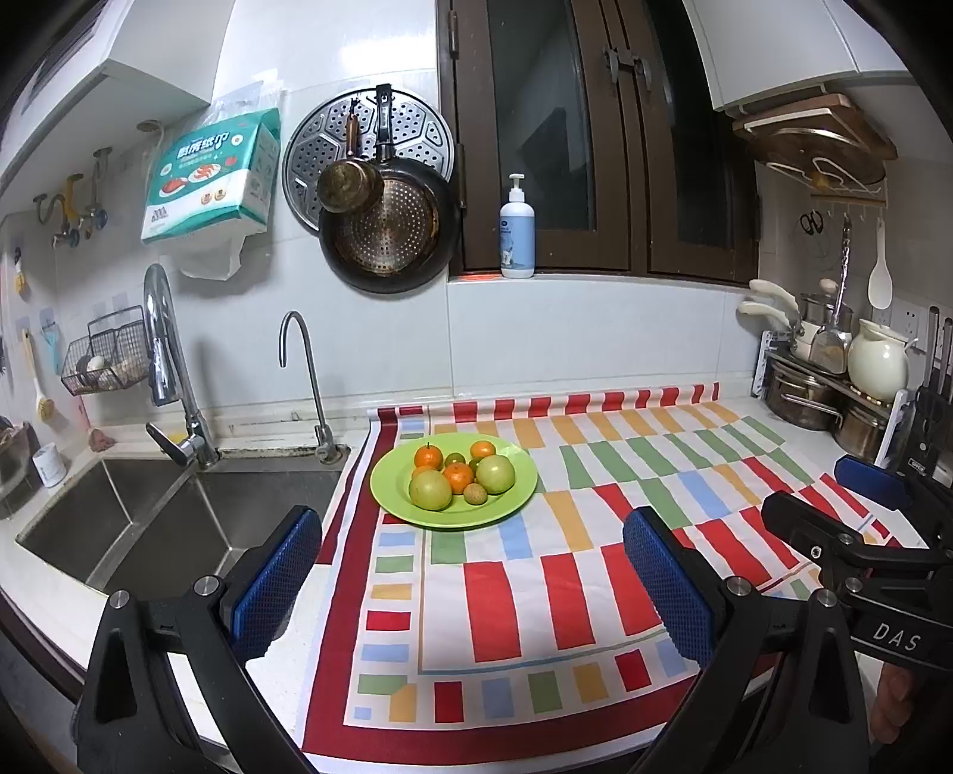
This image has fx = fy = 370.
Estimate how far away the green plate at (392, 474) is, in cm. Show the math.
Physical span ≈ 21.8 cm
Edges: (370, 481), (536, 481)
Span in pixels = 536 - 370 = 166 px
Distance from the camera = focal length · physical span / span in pixels = 370 · 21.8 / 166 = 48.6 cm
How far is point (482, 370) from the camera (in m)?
0.655
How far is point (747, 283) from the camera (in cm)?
68.4
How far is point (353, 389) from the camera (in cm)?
64.8
